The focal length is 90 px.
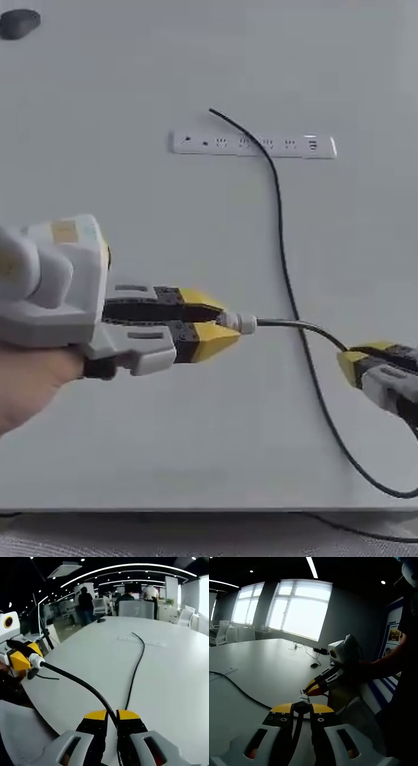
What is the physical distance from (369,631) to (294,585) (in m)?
2.567

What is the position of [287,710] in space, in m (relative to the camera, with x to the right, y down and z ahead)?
(-0.027, 0.054, 0.086)

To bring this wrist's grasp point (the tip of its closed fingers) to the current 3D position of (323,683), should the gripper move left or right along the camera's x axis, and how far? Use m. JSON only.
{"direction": "right", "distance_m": 0.038}

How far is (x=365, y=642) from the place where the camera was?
2.018 m

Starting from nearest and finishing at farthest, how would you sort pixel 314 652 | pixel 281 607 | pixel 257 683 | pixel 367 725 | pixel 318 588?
1. pixel 367 725
2. pixel 257 683
3. pixel 314 652
4. pixel 318 588
5. pixel 281 607

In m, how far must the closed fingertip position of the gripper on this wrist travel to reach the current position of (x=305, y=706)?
0.014

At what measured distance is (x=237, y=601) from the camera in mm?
2546

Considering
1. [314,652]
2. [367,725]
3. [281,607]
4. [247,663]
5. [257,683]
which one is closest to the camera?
[367,725]

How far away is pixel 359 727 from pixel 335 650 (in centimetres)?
26.6

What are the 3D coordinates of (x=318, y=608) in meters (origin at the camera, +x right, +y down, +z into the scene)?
(0.161, -1.424, 2.168)

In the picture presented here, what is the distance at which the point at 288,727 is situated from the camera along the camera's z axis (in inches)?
2.35

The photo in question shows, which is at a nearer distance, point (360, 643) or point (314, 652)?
point (314, 652)

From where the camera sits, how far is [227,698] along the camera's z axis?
0.754 feet

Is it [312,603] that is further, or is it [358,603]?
[312,603]

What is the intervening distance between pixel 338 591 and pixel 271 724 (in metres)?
2.712

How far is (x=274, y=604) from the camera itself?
236.7cm

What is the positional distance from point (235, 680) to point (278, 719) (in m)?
0.461

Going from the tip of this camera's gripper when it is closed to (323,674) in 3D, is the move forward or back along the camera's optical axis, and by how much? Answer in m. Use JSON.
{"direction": "forward", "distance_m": 0.166}

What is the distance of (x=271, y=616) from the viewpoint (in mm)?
2476

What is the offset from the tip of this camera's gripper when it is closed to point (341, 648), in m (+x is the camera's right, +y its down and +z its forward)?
(0.082, -0.092, 0.106)

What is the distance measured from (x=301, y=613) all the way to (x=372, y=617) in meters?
1.939

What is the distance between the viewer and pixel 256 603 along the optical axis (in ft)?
8.006

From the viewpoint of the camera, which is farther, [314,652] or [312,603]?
[312,603]

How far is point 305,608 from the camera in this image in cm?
223.7

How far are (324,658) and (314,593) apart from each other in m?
1.971

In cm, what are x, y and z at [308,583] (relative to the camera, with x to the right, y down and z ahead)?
(-5.4, -231.5, 201.1)

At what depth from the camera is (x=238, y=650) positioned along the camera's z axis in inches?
27.32
